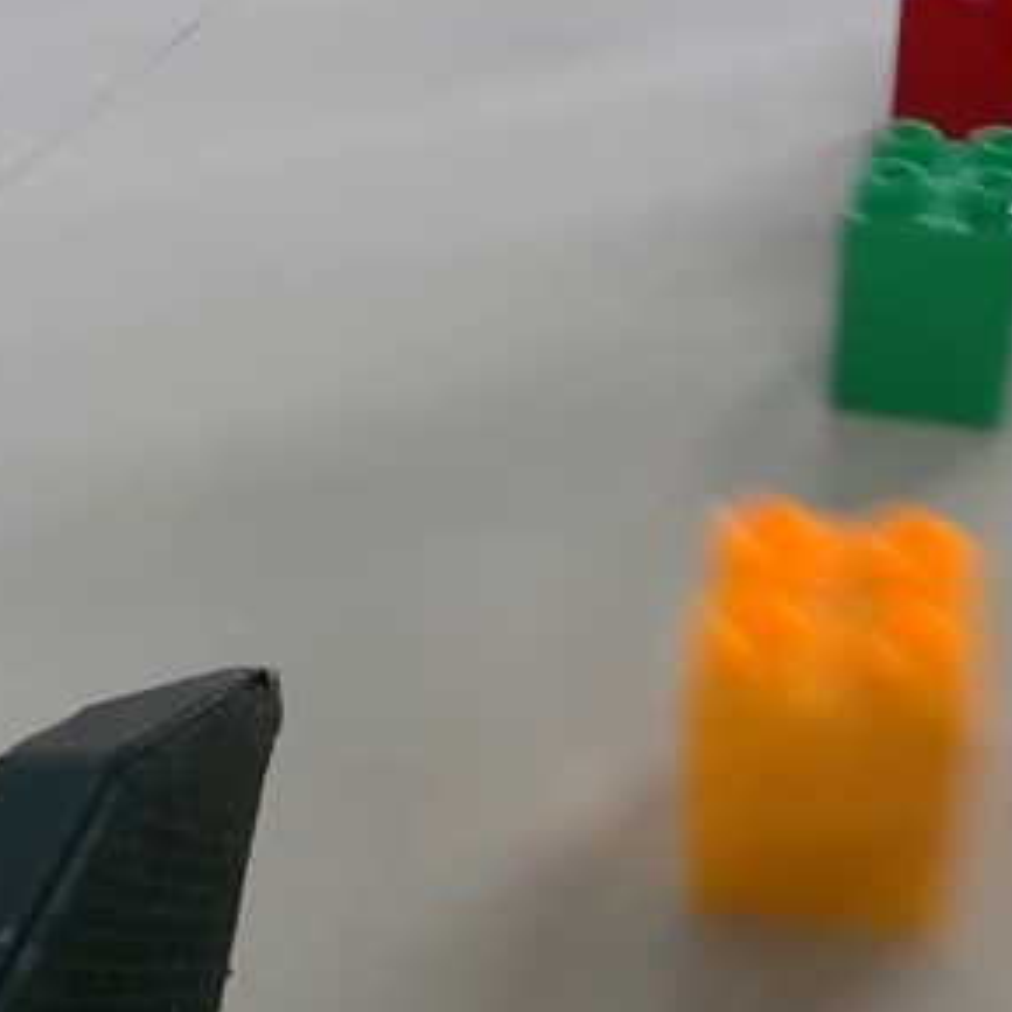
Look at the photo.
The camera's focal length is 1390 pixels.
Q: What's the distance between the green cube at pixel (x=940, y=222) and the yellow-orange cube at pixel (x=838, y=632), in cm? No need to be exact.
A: 11 cm
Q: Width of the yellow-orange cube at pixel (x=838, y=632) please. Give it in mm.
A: 31 mm
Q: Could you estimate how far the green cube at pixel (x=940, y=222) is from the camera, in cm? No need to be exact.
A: 23 cm
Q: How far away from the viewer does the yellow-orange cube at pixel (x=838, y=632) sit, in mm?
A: 151 mm
